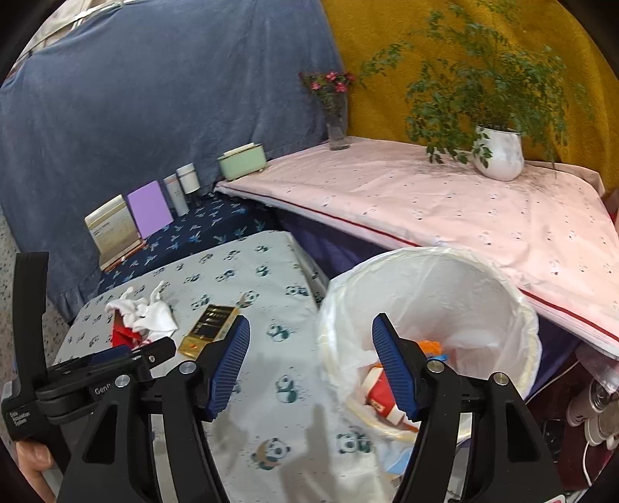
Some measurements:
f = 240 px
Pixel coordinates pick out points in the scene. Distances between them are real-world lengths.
line length point [489, 223] to point [154, 91]:
47 in
depth of point [431, 99]:
18 in
distance camera to point [216, 337]:
11 in
point [326, 365] distance from point [114, 171]:
43 in
point [277, 225] depth:
35 in
distance from camera to point [154, 91]:
26 in
point [489, 223] distance from lens:
13 in
point [326, 365] distance to camera:
9 in
